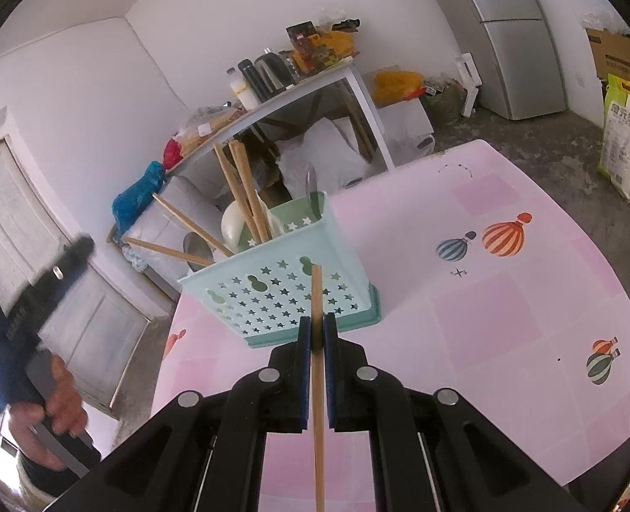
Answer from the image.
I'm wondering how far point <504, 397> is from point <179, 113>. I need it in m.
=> 2.817 metres
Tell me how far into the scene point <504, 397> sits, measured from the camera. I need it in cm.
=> 14.9 centimetres
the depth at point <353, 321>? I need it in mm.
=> 281 millimetres
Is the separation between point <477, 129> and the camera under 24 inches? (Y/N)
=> N
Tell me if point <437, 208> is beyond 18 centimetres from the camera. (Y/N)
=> Y
